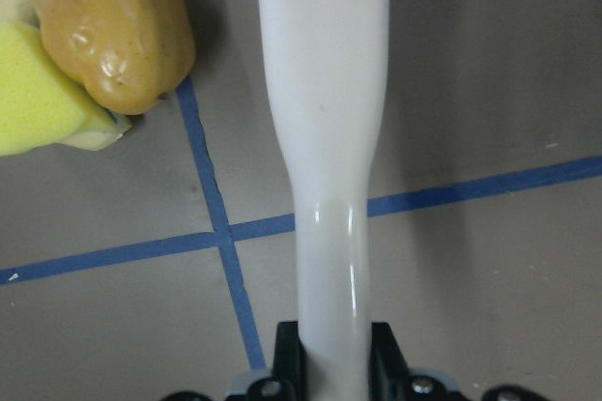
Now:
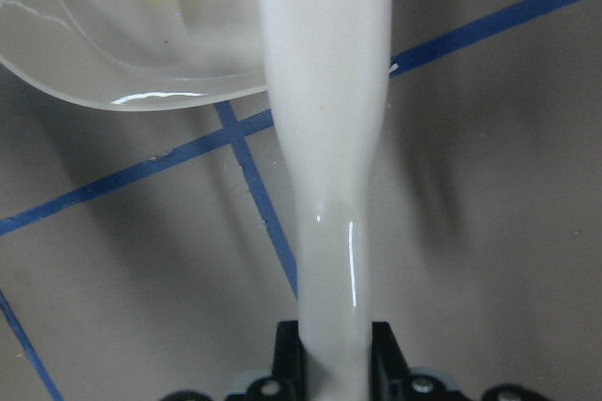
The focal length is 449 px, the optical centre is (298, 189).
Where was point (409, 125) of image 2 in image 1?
[34, 319]
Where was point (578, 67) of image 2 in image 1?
[155, 302]
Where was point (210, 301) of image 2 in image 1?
out of view
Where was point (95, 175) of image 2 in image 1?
out of view
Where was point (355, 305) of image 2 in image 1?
moved
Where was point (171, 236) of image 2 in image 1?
out of view
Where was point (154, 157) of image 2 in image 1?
out of view
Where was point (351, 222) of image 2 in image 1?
moved
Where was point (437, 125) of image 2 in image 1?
[55, 324]
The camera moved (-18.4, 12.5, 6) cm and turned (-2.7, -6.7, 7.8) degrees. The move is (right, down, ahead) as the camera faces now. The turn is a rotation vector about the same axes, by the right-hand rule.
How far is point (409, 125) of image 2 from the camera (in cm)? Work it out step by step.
Match in image 1: (34, 319)
Lens distortion: small
Without the rotation = (34, 319) rotated by (2.7, 6.7, -7.8) degrees = (120, 319)
Parallax in x = 120 - 409 = -289 px
Pixels from centre = 120 - 298 = -178 px
Depth = (focal length · move right - pixels from centre · move ahead) / parallax = (449 · (-18.4) - (-178) · 6) / (-289) = (-8261.6 - (-1068)) / (-289) = -7193.6 / (-289) = 24.9 cm
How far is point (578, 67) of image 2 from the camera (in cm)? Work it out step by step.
Match in image 1: (155, 302)
Lens distortion: small
Without the rotation = (155, 302) rotated by (2.7, 6.7, -7.8) degrees = (227, 291)
Parallax in x = 227 - 578 = -351 px
Pixels from centre = 227 - 298 = -71 px
Depth = (focal length · move right - pixels from centre · move ahead) / parallax = (449 · (-18.4) - (-71) · 6) / (-351) = (-8261.6 - (-426)) / (-351) = -7835.6 / (-351) = 22.3 cm
